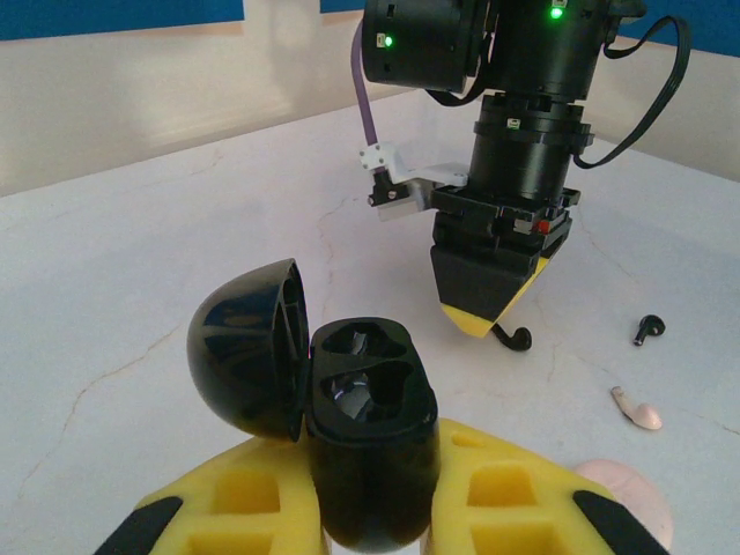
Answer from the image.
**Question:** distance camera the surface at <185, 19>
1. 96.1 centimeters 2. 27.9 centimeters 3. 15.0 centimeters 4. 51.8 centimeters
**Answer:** 4. 51.8 centimeters

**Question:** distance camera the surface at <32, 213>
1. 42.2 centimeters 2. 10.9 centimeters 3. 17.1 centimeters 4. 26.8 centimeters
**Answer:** 1. 42.2 centimeters

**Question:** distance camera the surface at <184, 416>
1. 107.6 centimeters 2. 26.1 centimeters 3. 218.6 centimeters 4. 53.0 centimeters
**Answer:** 2. 26.1 centimeters

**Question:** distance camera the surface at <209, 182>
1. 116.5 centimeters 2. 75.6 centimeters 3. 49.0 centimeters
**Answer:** 3. 49.0 centimeters

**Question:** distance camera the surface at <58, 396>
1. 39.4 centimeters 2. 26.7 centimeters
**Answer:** 2. 26.7 centimeters

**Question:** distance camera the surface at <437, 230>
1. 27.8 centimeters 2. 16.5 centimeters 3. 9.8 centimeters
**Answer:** 1. 27.8 centimeters

